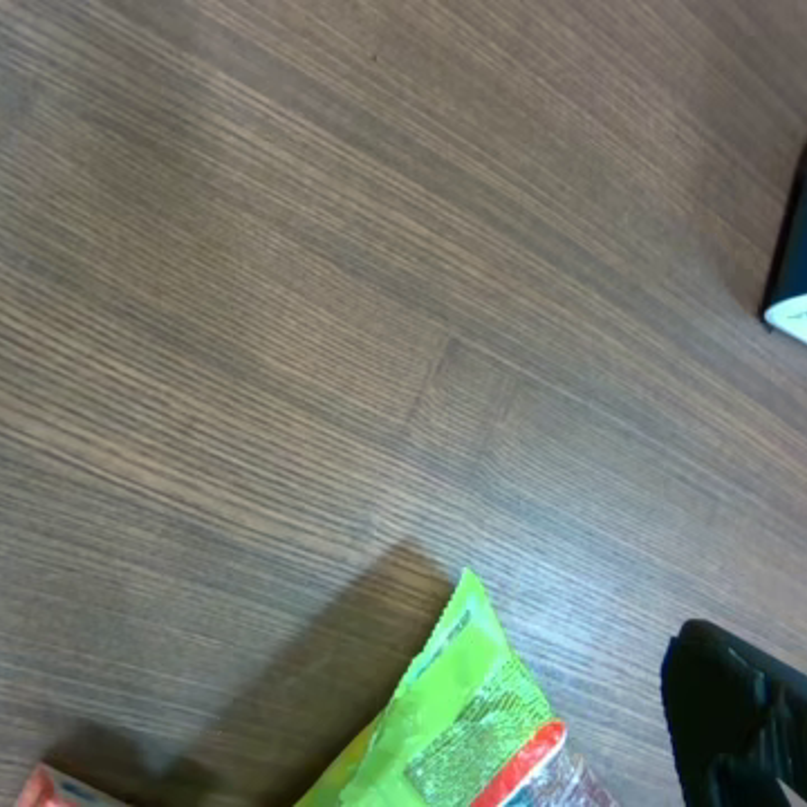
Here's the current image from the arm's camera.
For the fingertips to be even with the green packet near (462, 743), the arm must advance 10.6 cm.
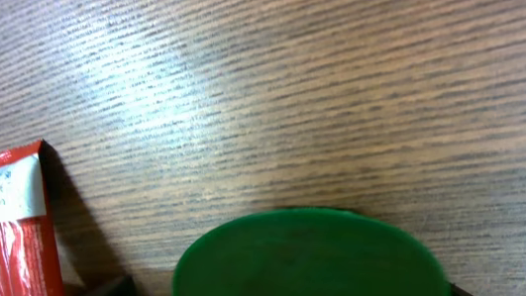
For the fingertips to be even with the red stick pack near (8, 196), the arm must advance 3.6 cm.
